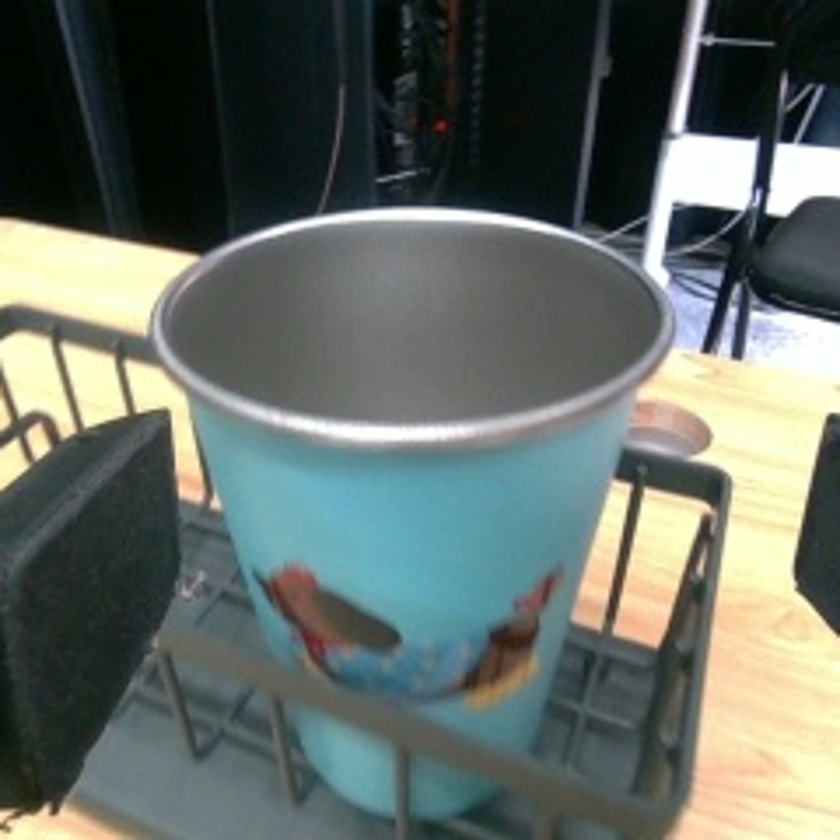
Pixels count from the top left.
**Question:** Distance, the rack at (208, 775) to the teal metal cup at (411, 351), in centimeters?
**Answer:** About 13 cm apart.

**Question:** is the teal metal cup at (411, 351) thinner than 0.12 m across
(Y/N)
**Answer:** Y

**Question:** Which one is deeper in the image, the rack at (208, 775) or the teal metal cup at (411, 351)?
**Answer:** the rack

